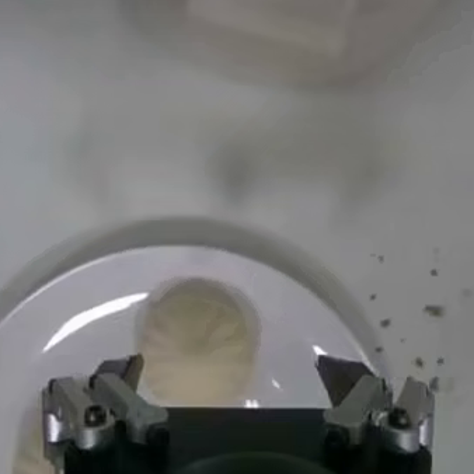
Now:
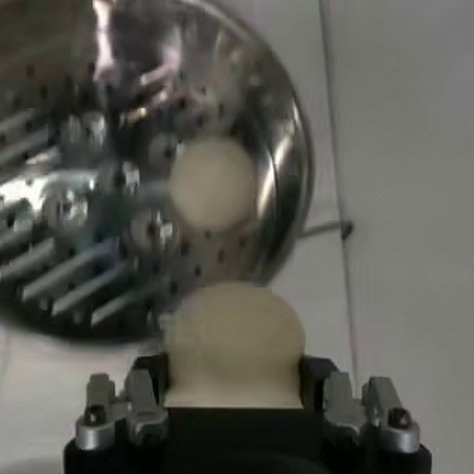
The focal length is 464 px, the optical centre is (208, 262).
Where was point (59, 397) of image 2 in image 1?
[207, 140]
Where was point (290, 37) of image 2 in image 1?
out of view
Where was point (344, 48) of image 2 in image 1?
out of view
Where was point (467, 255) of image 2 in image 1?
out of view
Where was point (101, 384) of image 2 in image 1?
on the gripper
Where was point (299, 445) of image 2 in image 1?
on the gripper
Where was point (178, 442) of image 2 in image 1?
on the gripper
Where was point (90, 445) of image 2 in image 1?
on the gripper
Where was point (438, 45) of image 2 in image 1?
out of view
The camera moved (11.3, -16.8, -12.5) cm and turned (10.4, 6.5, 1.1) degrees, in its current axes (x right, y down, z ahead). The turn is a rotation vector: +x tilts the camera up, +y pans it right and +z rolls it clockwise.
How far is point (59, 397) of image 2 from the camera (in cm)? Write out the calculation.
Same point in image 1: (207, 140)
Lens distortion: small
With the camera's turn undone = (207, 140) rotated by (-10.4, -6.5, -1.1) degrees = (153, 227)
Parallax in y = 227 - 397 = -170 px
Pixels from centre = 227 - 262 = -35 px
Depth = (focal length · move down - pixels from centre · move ahead) / parallax = (464 · (-16.8) - (-35) · (-12.5)) / (-170) = (-7795.2 - 437.5) / (-170) = -8232.7 / (-170) = 48.4 cm
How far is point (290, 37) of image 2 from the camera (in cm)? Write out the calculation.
Same point in image 1: out of view, so can't triangulate
Depth by eye ≈ 68.1 cm
